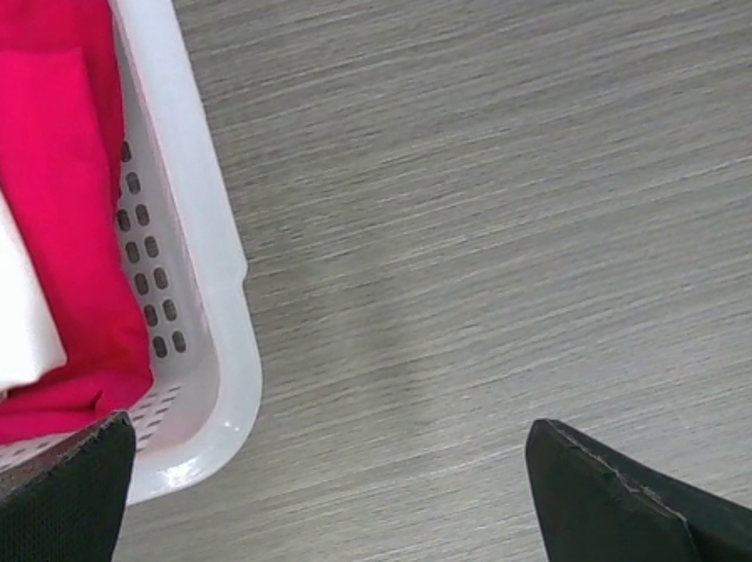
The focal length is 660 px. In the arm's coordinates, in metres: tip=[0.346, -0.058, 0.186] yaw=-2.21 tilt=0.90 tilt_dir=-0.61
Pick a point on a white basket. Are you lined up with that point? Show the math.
White basket: at (180, 188)
Going straight down, the gripper lands at: (351, 394)
Error right in the picture ≈ -0.054 m
Error up in the picture ≈ 0.072 m
Picture right, in the arm's axes = (cos(yaw), sin(yaw)) = (cos(-2.21), sin(-2.21)) = (-0.597, -0.803)
Picture up, in the arm's axes = (-sin(yaw), cos(yaw)) = (0.803, -0.597)
Move = error right × picture right + error up × picture up = -0.054 × (-0.597, -0.803) + 0.072 × (0.803, -0.597) = (0.090, 0.000) m
New position = tip + move = (0.346, -0.058) + (0.090, 0.000) = (0.436, -0.058) m
Length of the move = √(0.090² + 0.000²) = 0.090 m
Lined up (within 0.02 m)? 0.090 ≥ 0.02, so no
